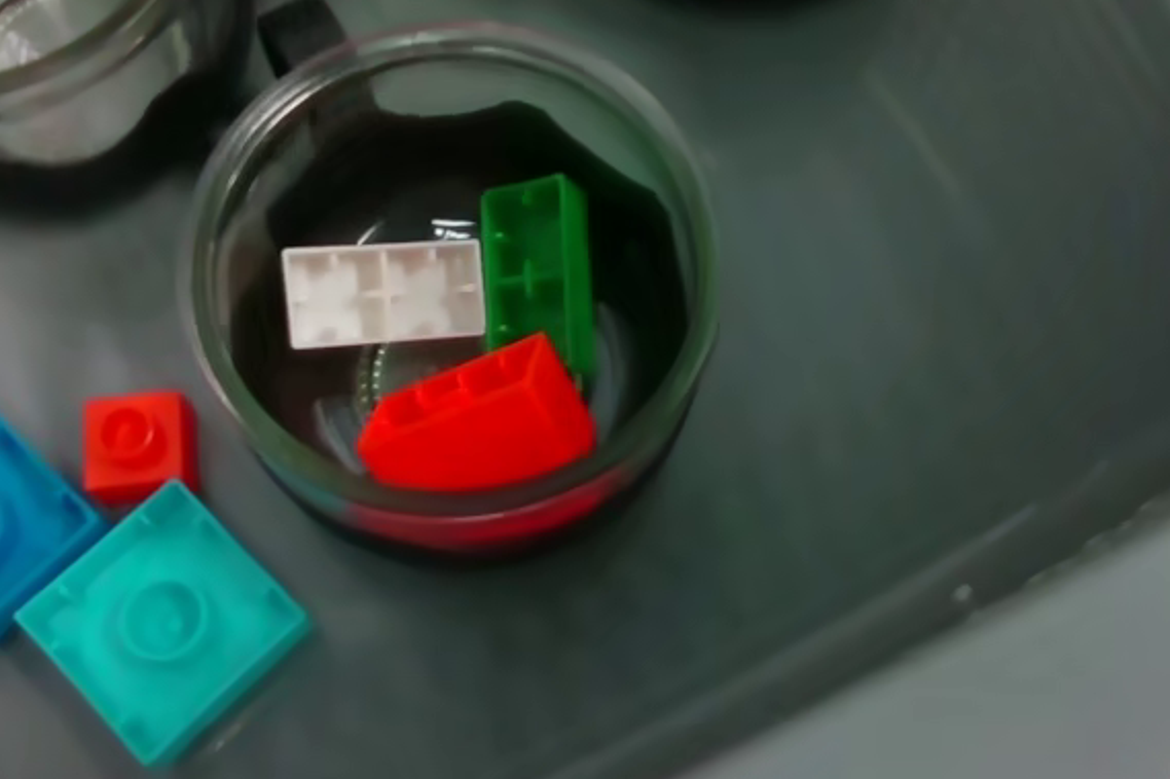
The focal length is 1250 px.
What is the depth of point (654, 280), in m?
0.203
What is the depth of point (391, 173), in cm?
20.7
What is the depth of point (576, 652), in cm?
20.2
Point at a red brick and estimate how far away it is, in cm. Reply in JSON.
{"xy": [138, 447], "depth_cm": 20.2}
